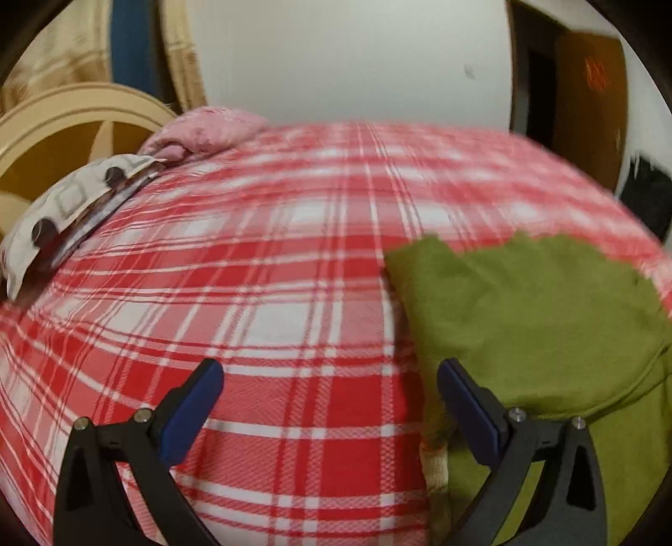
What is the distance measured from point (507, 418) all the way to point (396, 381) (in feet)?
0.287

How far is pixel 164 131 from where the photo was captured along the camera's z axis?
0.702 metres

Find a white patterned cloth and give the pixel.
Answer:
(62, 210)

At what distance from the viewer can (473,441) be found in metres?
0.067

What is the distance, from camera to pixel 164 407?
0.070m

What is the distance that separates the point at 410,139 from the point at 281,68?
4.370 feet

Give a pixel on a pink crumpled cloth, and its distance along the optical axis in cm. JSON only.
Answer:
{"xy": [209, 130], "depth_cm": 71.1}

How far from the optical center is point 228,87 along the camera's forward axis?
4.087ft

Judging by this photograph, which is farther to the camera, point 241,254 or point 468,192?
point 468,192

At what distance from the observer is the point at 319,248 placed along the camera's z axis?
0.837ft

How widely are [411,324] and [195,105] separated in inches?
63.34

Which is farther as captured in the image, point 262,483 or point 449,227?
point 449,227

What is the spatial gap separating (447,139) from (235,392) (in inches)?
35.99

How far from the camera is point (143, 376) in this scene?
152mm

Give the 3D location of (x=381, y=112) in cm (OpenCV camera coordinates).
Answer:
(39.2, -127.0, 154.1)

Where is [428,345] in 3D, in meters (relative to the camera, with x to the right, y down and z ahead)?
(0.057, 0.033, 0.136)

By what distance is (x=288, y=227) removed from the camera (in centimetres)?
28.9

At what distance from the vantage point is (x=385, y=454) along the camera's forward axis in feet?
0.369

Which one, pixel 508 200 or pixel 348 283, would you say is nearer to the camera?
pixel 348 283
